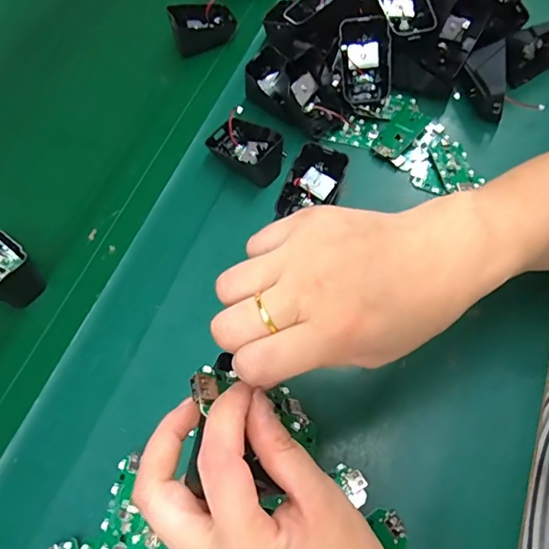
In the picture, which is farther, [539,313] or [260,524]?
[539,313]

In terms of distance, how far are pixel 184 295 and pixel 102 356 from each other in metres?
0.079

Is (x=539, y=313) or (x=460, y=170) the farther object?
(x=460, y=170)

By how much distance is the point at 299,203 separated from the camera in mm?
404

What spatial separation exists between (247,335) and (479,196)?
0.127 m

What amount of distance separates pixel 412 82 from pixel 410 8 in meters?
0.063

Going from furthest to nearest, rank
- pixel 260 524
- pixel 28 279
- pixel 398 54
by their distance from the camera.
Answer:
pixel 398 54
pixel 28 279
pixel 260 524

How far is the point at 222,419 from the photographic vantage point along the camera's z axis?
19.1cm

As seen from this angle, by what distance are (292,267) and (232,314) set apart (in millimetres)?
33

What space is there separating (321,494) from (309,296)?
0.084 metres

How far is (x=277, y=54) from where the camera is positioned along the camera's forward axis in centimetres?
44.4

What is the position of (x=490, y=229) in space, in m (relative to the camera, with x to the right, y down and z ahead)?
(0.099, -0.021, 0.213)

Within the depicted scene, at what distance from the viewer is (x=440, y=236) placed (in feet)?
0.689

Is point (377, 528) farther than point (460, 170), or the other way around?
point (460, 170)

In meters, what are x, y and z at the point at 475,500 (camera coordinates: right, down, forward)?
(0.132, 0.148, 0.303)

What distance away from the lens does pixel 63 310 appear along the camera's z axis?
1.336 feet

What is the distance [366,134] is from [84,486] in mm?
376

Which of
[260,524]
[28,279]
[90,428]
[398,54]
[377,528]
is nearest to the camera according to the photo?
[260,524]

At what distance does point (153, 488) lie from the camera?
19.1 cm

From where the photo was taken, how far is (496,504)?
0.301m

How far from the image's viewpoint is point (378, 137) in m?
0.440

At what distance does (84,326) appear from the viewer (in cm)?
37.7

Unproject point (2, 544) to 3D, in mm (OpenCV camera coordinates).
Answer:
(-180, 180, 312)
